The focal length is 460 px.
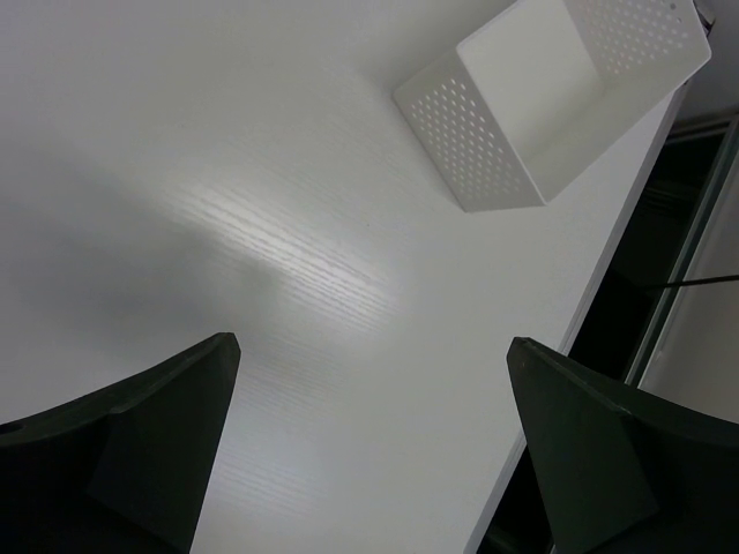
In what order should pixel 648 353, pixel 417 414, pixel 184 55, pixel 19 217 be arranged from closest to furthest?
pixel 19 217
pixel 184 55
pixel 417 414
pixel 648 353

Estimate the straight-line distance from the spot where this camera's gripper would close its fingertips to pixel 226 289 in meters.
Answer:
0.212

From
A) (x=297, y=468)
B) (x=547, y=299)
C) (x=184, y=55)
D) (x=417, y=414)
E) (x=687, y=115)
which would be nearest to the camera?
(x=184, y=55)

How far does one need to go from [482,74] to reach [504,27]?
0.048 m

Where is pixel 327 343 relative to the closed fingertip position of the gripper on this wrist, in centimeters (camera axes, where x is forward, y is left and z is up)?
(21.4, 3.8, -2.7)

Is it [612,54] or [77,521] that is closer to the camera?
[77,521]

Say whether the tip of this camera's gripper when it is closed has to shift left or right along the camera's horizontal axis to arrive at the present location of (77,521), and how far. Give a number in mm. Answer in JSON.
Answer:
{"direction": "left", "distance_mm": 45}

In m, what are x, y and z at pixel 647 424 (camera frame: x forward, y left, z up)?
(0.077, -0.046, -0.024)

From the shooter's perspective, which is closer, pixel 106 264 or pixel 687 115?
pixel 106 264

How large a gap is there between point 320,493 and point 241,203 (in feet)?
0.793

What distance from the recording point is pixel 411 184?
37.6 centimetres

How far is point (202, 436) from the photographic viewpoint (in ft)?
0.395

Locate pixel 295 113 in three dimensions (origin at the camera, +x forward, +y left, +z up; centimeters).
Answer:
(33.6, 6.1, 12.5)

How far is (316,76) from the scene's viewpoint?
33.9 cm

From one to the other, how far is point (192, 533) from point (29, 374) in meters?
0.252

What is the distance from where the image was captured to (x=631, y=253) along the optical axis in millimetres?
637

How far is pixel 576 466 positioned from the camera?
0.099 m

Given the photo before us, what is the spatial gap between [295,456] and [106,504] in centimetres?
30.3

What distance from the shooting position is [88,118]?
0.949 ft

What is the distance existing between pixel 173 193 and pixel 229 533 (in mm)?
261

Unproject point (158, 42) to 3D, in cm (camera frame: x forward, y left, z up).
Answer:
(29.9, 14.6, 16.0)

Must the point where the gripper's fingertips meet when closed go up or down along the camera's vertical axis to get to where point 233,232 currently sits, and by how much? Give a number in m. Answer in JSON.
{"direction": "up", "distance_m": 0.058}

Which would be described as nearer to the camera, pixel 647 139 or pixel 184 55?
pixel 184 55

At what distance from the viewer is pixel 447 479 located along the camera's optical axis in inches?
16.48

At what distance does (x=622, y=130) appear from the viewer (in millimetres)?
333

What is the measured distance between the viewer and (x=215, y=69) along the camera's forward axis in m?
0.313

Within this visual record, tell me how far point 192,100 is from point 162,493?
11.17 inches
